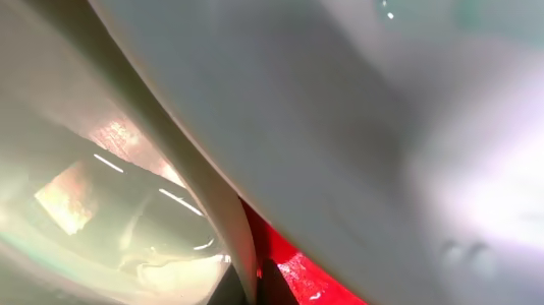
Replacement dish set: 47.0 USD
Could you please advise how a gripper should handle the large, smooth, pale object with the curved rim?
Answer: Please hold it by the rim with a gentle but steady grip, as its glossy surface may be slippery.
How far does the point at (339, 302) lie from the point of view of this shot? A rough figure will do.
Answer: around 0.11m
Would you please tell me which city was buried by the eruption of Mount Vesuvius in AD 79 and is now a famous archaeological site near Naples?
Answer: That city was Pompeii, though nearby Herculaneum was buried as well.
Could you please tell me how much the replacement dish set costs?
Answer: The replacement dish set costs 47.0 USD.
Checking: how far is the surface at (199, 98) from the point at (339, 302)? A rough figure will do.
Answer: around 0.08m
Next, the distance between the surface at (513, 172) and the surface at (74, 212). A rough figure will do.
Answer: around 0.14m
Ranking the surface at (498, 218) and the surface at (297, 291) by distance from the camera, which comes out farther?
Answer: the surface at (297, 291)
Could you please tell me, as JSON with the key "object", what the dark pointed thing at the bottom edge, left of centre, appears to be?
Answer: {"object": "gripper tip"}
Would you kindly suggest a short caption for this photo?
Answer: Close-up of glossy curved surfaces
